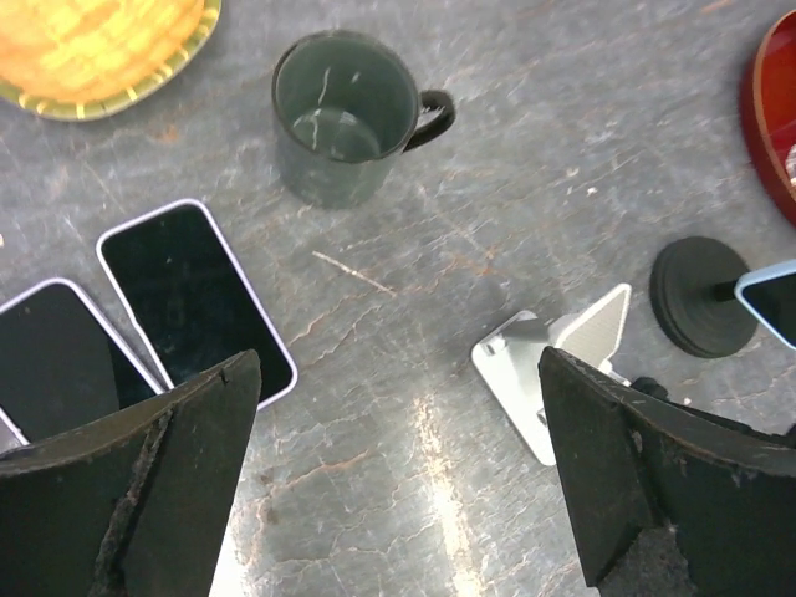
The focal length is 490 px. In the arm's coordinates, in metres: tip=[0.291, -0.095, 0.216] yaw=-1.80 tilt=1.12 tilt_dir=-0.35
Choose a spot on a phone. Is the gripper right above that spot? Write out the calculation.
Phone: pixel (172, 268)
Spot straight below the gripper: (331, 391)
Offset right in the picture ≈ -0.110 m
Offset up in the picture ≈ 0.078 m
Picture right, in the arm's axes = (cos(yaw), sin(yaw)) = (cos(-1.80), sin(-1.80)) = (-0.227, -0.974)
Picture up, in the arm's axes = (-sin(yaw), cos(yaw)) = (0.974, -0.227)
Move = offset right · picture right + offset up · picture up = -0.110 · (-0.227, -0.974) + 0.078 · (0.974, -0.227) = (0.101, 0.089) m
New position = tip + move = (0.291, -0.095) + (0.101, 0.089) = (0.392, -0.006) m
Distance to move = √(0.101² + 0.089²) = 0.135 m
Lined up (within 0.02 m)? 0.135 ≥ 0.02, so no
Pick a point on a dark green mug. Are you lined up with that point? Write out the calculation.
Dark green mug: pixel (350, 105)
Spot straight below the gripper: (331, 391)
Offset right in the picture ≈ 0.004 m
Offset up in the picture ≈ 0.204 m
Picture right, in the arm's axes = (cos(yaw), sin(yaw)) = (cos(-1.80), sin(-1.80)) = (-0.227, -0.974)
Picture up, in the arm's axes = (-sin(yaw), cos(yaw)) = (0.974, -0.227)
Move = offset right · picture right + offset up · picture up = 0.004 · (-0.227, -0.974) + 0.204 · (0.974, -0.227) = (0.198, -0.050) m
New position = tip + move = (0.291, -0.095) + (0.198, -0.050) = (0.489, -0.145) m
Distance to move = √(0.198² + (-0.050)²) = 0.204 m
Lined up (within 0.02 m)? 0.204 ≥ 0.02, so no
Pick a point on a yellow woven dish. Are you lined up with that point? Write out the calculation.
Yellow woven dish: pixel (78, 59)
Spot straight below the gripper: (331, 391)
Offset right in the picture ≈ -0.183 m
Offset up in the picture ≈ 0.223 m
Picture right, in the arm's axes = (cos(yaw), sin(yaw)) = (cos(-1.80), sin(-1.80)) = (-0.227, -0.974)
Picture up, in the arm's axes = (-sin(yaw), cos(yaw)) = (0.974, -0.227)
Move = offset right · picture right + offset up · picture up = -0.183 · (-0.227, -0.974) + 0.223 · (0.974, -0.227) = (0.259, 0.128) m
New position = tip + move = (0.291, -0.095) + (0.259, 0.128) = (0.550, 0.033) m
Distance to move = √(0.259² + 0.128²) = 0.289 m
Lined up (within 0.02 m)? 0.289 ≥ 0.02, so no
